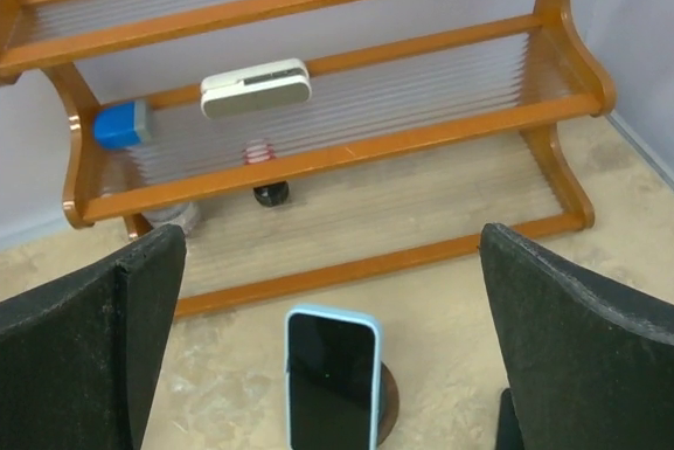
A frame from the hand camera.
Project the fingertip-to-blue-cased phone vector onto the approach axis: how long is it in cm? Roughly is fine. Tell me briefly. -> Estimated 5 centimetres.
